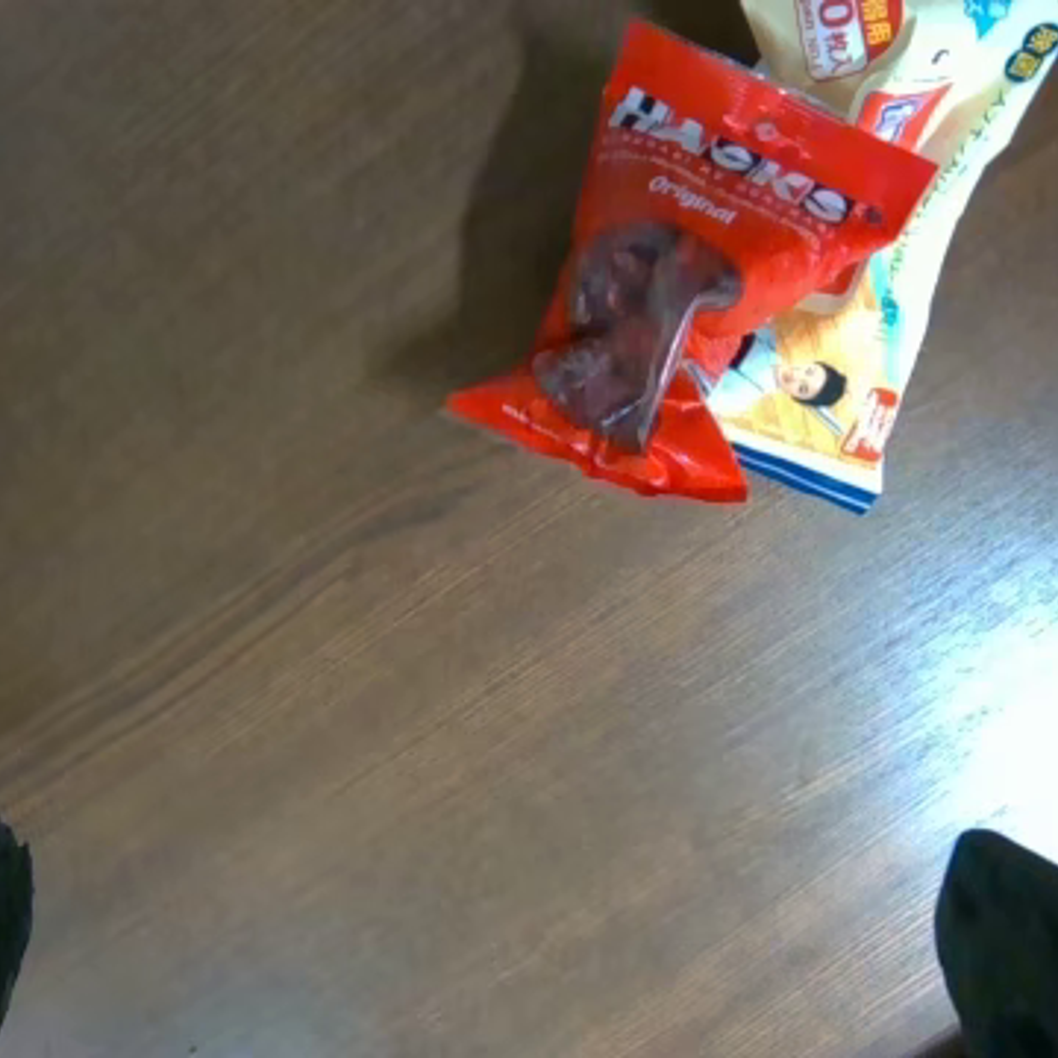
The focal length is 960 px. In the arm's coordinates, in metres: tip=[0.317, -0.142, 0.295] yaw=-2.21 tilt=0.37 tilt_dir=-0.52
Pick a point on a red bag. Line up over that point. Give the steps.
Red bag: pixel (745, 192)
Going straight down, the gripper lands at: (517, 566)
Error right in the image ≈ 0.075 m
Error up in the image ≈ 0.130 m
Image right, in the arm's axes = (cos(yaw), sin(yaw)) = (cos(-2.21), sin(-2.21)) = (-0.597, -0.803)
Image up, in the arm's axes = (-sin(yaw), cos(yaw)) = (0.803, -0.597)
Move = error right × image right + error up × image up = 0.075 × (-0.597, -0.803) + 0.130 × (0.803, -0.597) = (0.060, -0.138) m
Target = tip + move = (0.317, -0.142) + (0.060, -0.138) = (0.377, -0.280) m
Length of the move = √(0.060² + (-0.138)²) = 0.150 m
Lined up before the move (within 0.02 m)? 0.150 ≥ 0.02, so no
